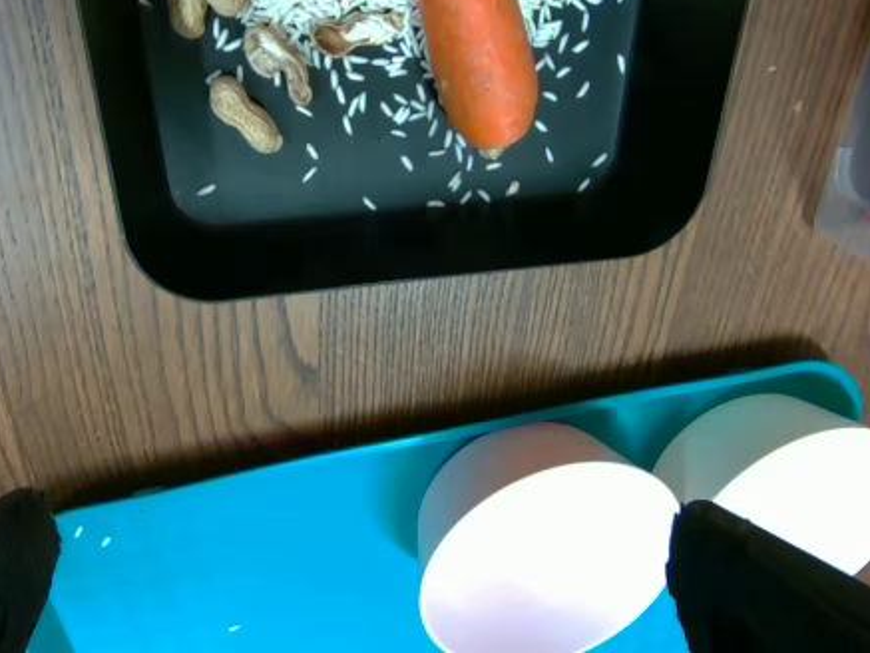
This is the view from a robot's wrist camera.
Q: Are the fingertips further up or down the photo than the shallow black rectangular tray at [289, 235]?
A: down
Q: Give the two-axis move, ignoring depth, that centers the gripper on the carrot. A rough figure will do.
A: 3cm right / 6cm up
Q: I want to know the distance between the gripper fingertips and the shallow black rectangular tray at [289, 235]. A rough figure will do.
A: 15cm
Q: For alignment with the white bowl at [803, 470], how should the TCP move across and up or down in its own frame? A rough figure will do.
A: 19cm right / 12cm down
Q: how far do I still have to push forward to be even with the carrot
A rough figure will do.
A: 13cm
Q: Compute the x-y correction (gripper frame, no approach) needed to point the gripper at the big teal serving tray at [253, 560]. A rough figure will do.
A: 5cm left / 17cm down
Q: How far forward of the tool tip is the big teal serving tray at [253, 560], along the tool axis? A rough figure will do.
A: 14cm
